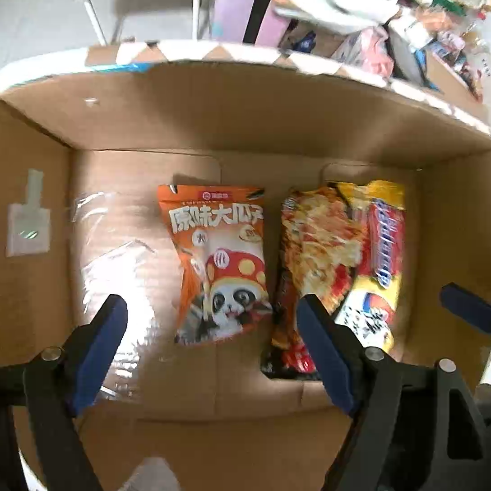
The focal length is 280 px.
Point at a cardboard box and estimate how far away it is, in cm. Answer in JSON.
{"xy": [122, 121], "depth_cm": 15.9}
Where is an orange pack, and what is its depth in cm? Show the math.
Location: (215, 224)
Edges: (210, 186), (220, 339)
Apparent size = √((220 − 210)² + (339 − 186)²) = 153 px
True size ≈ 11.0 cm
Distance = focal length × true size ÷ apparent size = 280 × 11.0 ÷ 153 = 20.1 cm
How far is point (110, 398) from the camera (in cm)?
21.8
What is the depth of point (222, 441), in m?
0.180
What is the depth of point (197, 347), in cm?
22.2
